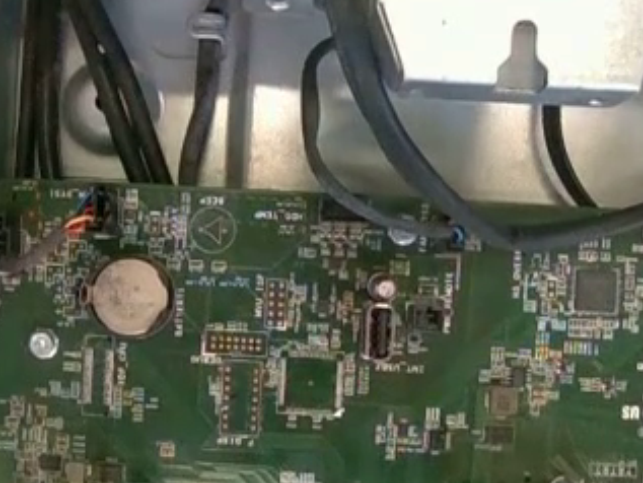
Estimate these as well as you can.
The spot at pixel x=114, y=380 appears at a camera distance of 0.211 metres.
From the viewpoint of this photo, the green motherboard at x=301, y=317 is 0.214 metres away.
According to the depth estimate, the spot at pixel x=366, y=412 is 0.213 metres from the camera.
